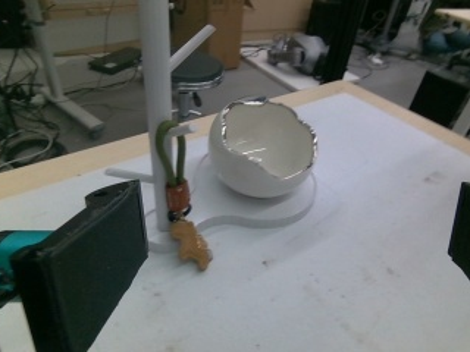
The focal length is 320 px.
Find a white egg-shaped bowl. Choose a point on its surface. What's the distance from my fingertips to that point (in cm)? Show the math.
Where the fingertips would meet: pixel (294, 194), depth ≈ 11.2 cm
White egg-shaped bowl: pixel (262, 140), depth ≈ 43.6 cm
Ahead = object depth − fingertip depth = 43.6 − 11.2 = 32.4 cm
Right of the fingertips ≈ -1.4 cm
Down from the fingertips ≈ -5.5 cm
Total distance = √(ahead² + right² + down²) = √(32.4² + (-1.4)² + (-5.5)²) = 32.9 cm
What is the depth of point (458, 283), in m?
0.365
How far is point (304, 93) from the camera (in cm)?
77.6
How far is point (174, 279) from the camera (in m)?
0.315
